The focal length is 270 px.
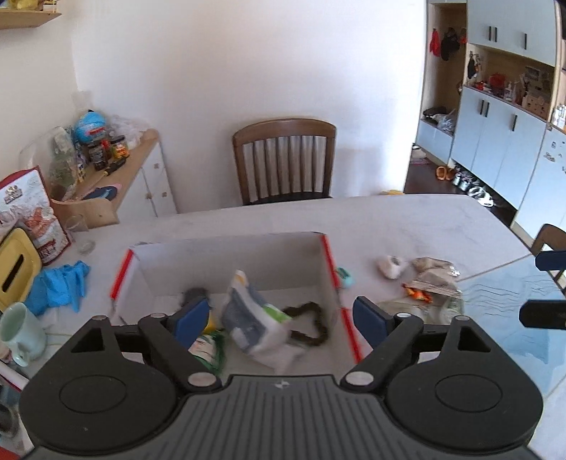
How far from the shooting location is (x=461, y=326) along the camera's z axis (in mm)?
78

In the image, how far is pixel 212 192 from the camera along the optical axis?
1272mm

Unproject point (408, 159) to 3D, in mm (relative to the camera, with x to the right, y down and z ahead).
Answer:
(716, -406, 1384)

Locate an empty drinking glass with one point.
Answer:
(78, 226)

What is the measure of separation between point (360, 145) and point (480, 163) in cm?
158.4

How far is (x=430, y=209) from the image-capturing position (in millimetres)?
590

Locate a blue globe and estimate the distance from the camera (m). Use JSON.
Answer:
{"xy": [90, 127], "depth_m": 0.801}

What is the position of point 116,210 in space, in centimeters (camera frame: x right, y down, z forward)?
(-42.5, -5.1, 59.1)

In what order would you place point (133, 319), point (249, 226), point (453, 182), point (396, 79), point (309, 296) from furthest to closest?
1. point (453, 182)
2. point (396, 79)
3. point (249, 226)
4. point (309, 296)
5. point (133, 319)

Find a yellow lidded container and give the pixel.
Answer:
[14, 268]

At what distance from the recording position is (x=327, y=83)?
105.8 cm

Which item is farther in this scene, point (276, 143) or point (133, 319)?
point (276, 143)

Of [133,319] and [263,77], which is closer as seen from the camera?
[133,319]

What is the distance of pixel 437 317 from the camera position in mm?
350

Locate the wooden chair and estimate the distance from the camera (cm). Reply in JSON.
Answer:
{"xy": [284, 160], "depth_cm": 119.1}

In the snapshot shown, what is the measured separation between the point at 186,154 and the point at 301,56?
667 millimetres

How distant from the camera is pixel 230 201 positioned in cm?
132.0

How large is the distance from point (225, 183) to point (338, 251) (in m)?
0.902

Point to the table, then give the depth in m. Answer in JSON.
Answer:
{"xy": [409, 219], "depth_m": 0.557}

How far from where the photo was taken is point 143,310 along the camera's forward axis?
352mm

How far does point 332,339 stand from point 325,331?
3.0 cm

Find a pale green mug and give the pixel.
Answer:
(21,334)

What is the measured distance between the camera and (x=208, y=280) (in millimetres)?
393
